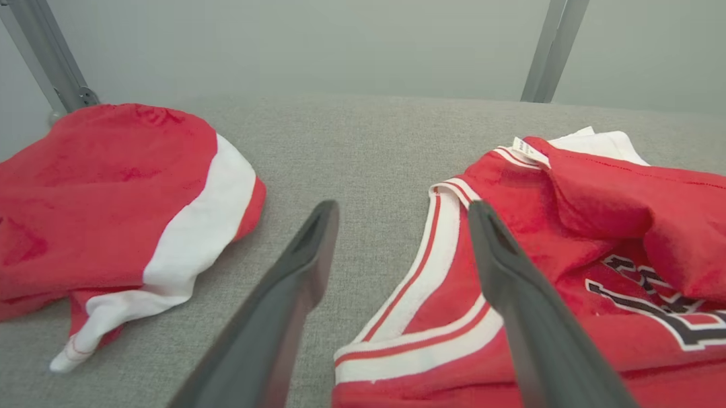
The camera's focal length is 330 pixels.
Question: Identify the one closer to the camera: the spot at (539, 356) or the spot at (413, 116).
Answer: The spot at (539, 356)

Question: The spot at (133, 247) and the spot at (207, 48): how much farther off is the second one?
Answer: 19.1 inches

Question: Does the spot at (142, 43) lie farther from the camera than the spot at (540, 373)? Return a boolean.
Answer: True

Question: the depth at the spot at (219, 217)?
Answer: 8.4 inches

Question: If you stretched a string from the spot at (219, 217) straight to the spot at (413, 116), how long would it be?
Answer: 9.3 inches

